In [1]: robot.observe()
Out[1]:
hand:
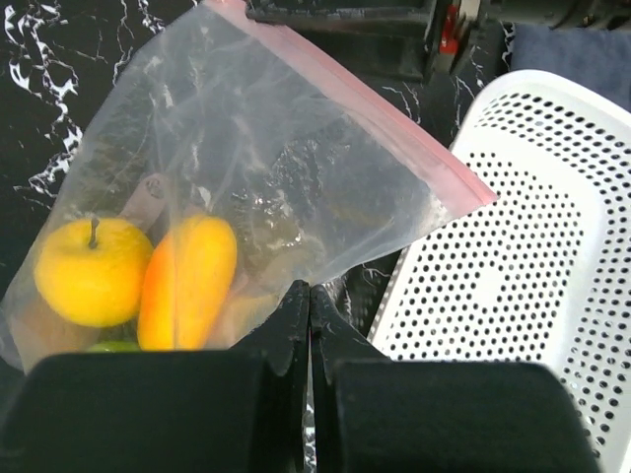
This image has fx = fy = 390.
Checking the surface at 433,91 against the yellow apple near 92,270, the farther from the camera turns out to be the surface at 433,91.
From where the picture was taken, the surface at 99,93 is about 349 millimetres away.
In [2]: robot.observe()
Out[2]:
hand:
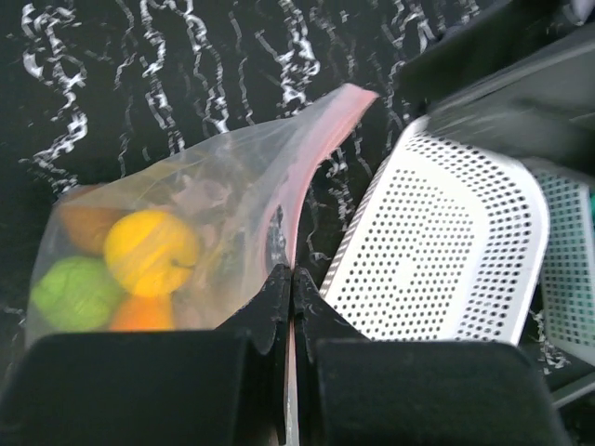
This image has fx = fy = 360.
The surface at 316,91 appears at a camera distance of 473 millimetres.
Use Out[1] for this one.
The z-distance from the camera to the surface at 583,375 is 364 millimetres.
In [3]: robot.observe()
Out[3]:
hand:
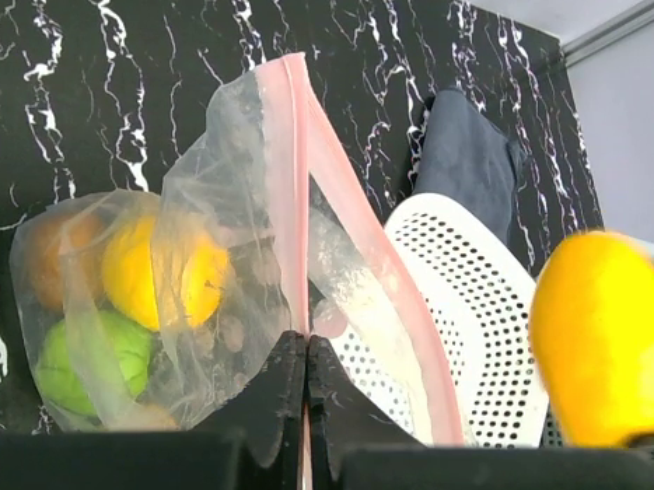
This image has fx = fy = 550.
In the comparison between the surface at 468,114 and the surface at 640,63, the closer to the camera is the surface at 468,114.
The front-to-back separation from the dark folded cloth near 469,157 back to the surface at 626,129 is 218 millimetres.
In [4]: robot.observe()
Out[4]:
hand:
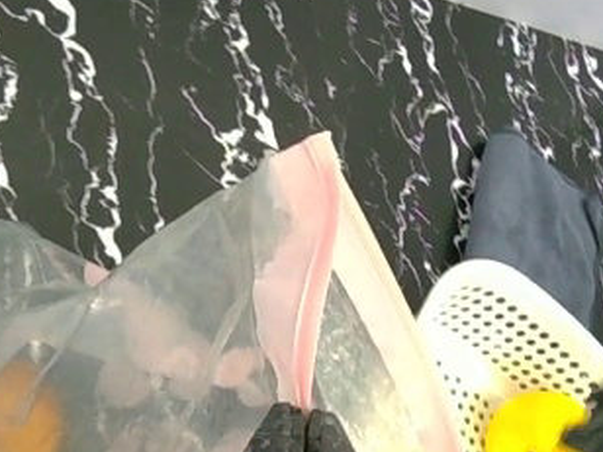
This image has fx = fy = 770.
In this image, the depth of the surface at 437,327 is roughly 575 millimetres.
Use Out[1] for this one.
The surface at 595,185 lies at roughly 408 millimetres from the camera.
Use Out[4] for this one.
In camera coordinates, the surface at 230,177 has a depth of 547 millimetres.
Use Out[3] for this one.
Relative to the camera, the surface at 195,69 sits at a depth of 484 millimetres.
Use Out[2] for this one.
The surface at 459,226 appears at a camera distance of 517 millimetres.
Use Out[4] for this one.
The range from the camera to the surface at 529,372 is 582 millimetres.
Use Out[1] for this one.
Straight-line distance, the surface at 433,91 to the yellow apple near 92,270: 363 millimetres.
